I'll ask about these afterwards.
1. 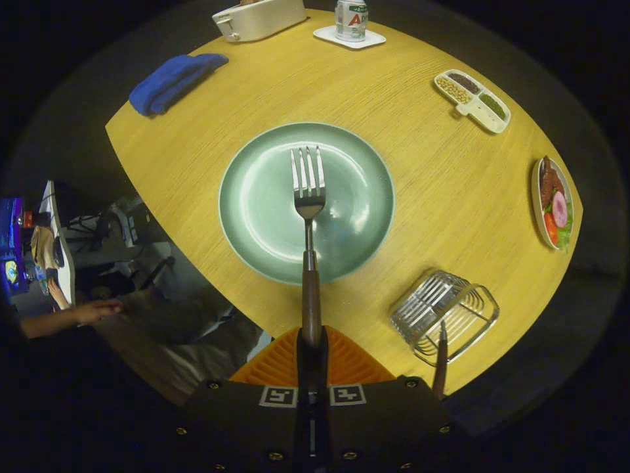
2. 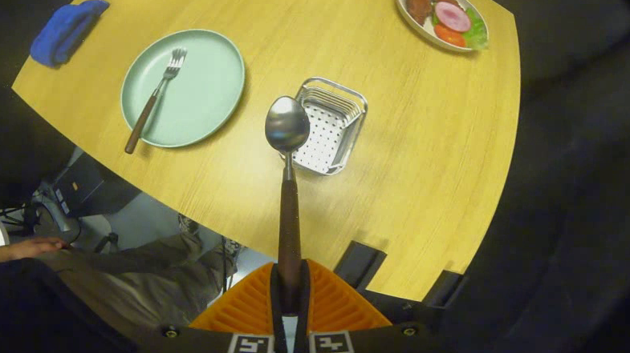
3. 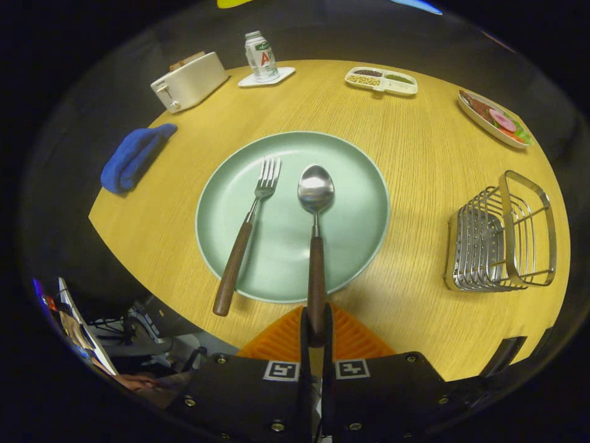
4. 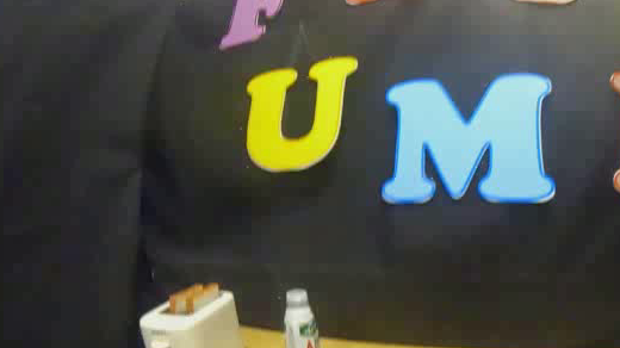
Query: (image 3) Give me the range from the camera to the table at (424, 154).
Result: I'd say 218 mm.
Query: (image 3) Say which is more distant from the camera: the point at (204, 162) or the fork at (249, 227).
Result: The point at (204, 162) is more distant.
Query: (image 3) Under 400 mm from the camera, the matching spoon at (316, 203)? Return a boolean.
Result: true
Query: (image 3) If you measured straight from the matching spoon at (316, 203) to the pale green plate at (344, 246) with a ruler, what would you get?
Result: That's roughly 57 mm.
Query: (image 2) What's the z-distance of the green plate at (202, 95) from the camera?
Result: The depth is 340 mm.
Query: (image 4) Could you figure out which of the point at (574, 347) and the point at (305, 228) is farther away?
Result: That's the point at (305, 228).
